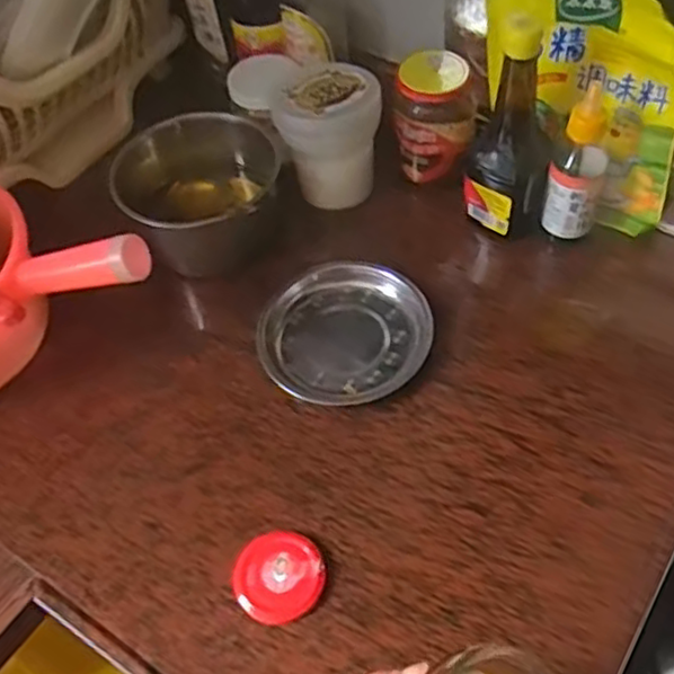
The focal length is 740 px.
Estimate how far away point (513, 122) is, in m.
0.623
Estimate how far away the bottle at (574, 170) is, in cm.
66.4
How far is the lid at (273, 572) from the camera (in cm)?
53.7
